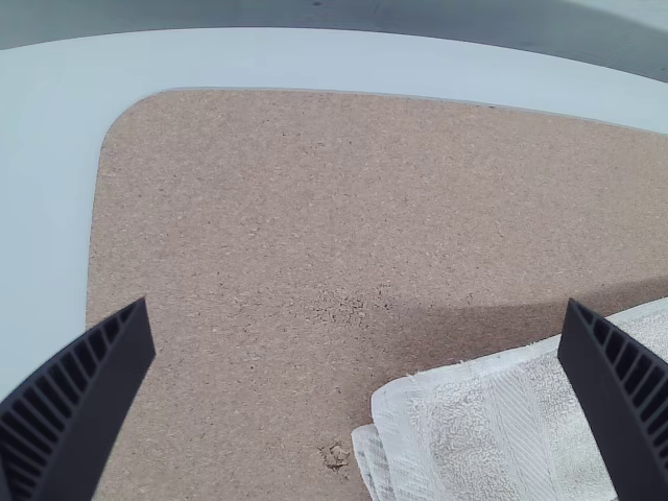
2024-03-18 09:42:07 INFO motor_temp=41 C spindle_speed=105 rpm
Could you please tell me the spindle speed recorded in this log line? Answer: 105 rpm
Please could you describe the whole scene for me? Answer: The view looks down on a brown, speckled flat surface with a pale border along its top and left. A white towel lies at the lower right, and there are a few dark marks on the surface. Two dark, ribbed gripper fingers reach in from the lower left and right edges.
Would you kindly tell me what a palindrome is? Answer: A palindrome is a word or phrase that reads the same forwards and backwards, such as "level".
Could you estimate how far the towel located at <491, 439> is from the camera in inches? Answer: 10.6 inches
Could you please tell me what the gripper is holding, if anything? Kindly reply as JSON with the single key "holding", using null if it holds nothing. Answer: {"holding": null}
What distance separates the surface at <224, 77> from the surface at <418, 246> in inches? Answer: 5.5 inches
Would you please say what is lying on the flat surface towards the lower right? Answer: A white towel
